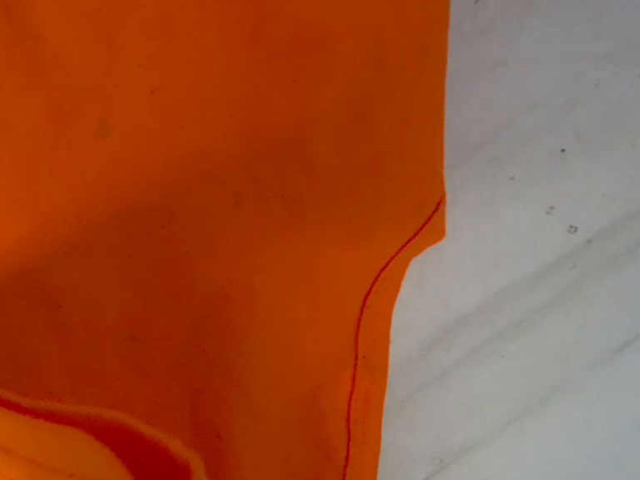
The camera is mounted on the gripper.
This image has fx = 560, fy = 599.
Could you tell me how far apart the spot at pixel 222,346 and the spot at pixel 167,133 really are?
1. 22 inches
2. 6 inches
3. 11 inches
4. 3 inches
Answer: 4. 3 inches
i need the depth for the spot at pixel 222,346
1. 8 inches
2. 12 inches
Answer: 1. 8 inches
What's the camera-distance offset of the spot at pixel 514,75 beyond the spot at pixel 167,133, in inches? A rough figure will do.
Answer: 2 inches
